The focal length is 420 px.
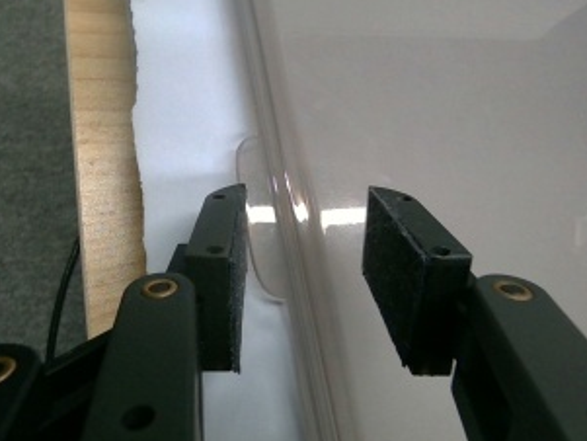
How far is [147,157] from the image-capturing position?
0.308 feet

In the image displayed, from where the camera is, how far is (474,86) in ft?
0.55

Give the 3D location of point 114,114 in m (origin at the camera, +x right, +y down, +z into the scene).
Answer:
(-0.056, -0.033, 0.127)

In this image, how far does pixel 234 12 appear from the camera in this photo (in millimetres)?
119

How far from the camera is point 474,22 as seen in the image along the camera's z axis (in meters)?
0.18

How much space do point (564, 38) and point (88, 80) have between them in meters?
0.21

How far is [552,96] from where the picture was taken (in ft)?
0.61

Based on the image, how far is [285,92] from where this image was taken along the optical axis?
120mm

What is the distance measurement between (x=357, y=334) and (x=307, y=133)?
0.185 feet

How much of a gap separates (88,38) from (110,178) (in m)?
0.05

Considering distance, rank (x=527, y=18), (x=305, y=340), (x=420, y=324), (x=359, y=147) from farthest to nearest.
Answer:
(x=527, y=18), (x=359, y=147), (x=305, y=340), (x=420, y=324)

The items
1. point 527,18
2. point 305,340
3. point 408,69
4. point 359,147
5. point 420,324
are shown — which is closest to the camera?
point 420,324

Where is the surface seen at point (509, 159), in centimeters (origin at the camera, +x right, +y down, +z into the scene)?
(8.1, -2.3, 16.5)

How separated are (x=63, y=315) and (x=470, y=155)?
69.6 centimetres

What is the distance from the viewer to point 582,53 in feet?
0.67

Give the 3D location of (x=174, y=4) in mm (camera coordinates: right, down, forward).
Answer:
(-32, -58, 112)

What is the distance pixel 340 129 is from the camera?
12.7cm

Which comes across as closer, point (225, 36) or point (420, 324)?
point (420, 324)

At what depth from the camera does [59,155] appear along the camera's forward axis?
72.2cm

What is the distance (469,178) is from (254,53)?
0.08 meters

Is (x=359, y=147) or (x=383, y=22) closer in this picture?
(x=359, y=147)

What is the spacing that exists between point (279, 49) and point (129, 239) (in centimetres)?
7.1

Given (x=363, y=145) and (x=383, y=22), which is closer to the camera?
(x=363, y=145)
